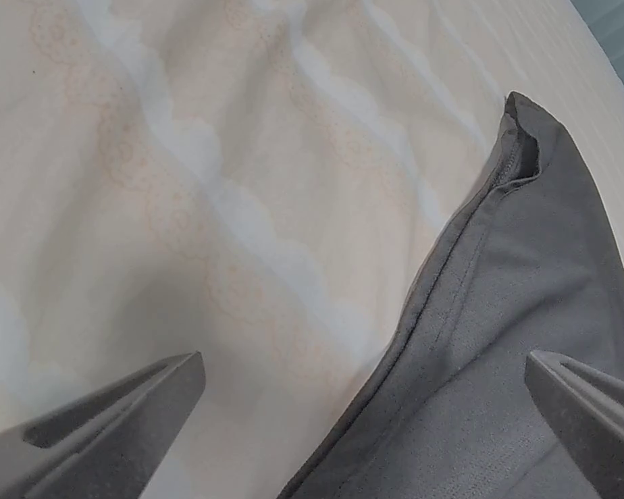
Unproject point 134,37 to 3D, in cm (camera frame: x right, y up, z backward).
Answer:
(-6.6, 7.2, -10.5)

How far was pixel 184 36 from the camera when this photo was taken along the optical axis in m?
0.12

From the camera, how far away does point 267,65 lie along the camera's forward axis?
0.13 meters

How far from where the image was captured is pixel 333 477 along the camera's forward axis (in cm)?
10.8

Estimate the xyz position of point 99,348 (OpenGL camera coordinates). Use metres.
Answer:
(-0.057, -0.028, -0.088)

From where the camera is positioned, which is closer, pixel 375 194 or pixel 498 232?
pixel 375 194

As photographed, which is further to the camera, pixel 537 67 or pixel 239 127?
pixel 537 67

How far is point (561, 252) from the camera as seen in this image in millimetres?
214

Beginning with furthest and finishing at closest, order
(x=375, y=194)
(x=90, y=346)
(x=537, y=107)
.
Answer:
(x=537, y=107) > (x=375, y=194) > (x=90, y=346)

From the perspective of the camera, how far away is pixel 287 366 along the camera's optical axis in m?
0.11

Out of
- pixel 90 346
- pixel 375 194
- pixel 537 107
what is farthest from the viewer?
pixel 537 107

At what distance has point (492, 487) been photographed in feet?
0.45

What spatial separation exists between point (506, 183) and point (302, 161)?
0.14m

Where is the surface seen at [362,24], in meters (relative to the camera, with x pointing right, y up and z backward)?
(0.026, 0.125, -0.170)

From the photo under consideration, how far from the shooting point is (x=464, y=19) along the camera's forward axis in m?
0.24

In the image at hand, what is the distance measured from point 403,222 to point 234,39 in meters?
0.11

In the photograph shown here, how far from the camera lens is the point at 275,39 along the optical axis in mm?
136

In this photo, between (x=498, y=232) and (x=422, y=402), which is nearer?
(x=422, y=402)

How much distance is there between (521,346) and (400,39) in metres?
0.19

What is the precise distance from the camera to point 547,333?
0.18m

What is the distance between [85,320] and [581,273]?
0.971 ft

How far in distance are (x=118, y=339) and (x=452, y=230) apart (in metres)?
0.14
